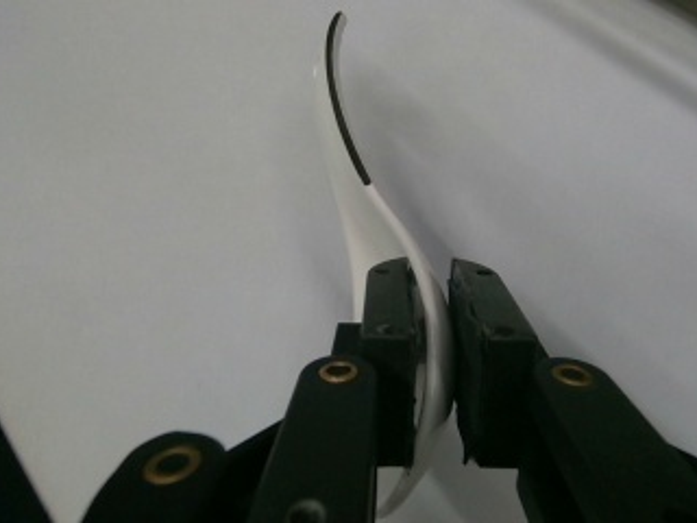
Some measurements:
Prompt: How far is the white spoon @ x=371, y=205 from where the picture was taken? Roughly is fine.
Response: 13 cm.

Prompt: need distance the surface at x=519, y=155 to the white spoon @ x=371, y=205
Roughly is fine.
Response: 6 cm.

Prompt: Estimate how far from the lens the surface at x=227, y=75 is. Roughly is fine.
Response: 19 cm.

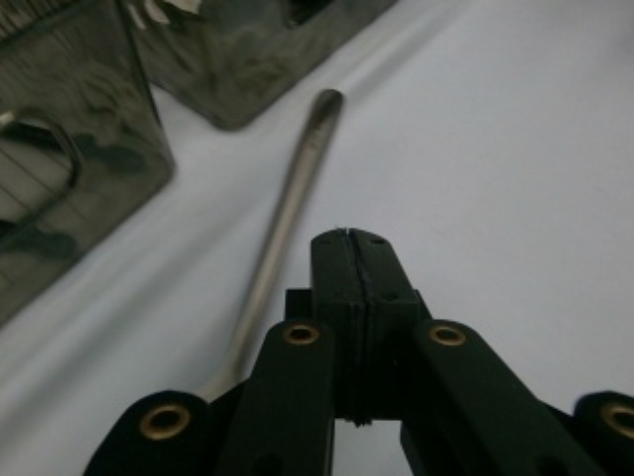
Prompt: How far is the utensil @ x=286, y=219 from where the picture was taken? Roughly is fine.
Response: 16 cm.

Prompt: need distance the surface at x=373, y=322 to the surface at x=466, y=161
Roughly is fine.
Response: 13 cm.

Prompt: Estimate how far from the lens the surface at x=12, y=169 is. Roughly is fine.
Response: 17 cm.

